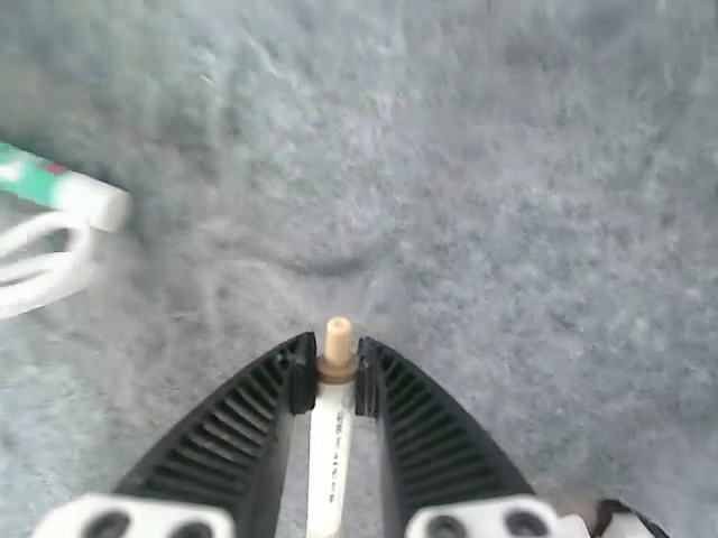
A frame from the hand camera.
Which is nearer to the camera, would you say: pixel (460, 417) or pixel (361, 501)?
pixel (460, 417)
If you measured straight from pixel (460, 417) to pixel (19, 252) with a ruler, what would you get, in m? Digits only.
0.247
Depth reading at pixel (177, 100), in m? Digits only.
0.225
